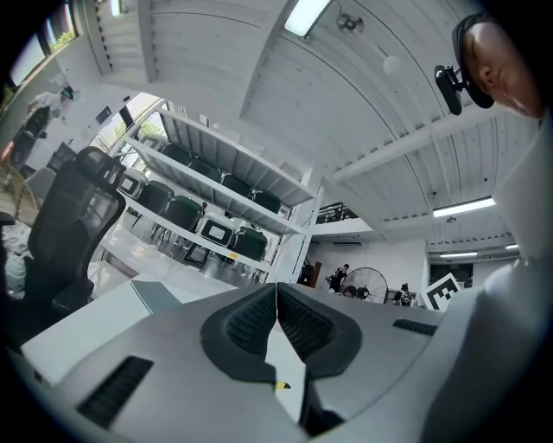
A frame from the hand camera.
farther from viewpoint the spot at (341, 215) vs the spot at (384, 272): The spot at (341, 215).
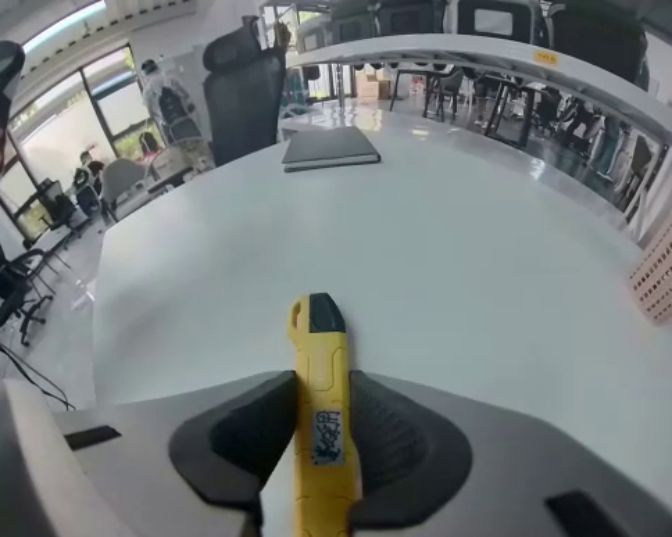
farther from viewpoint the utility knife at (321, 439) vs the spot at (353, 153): The spot at (353, 153).
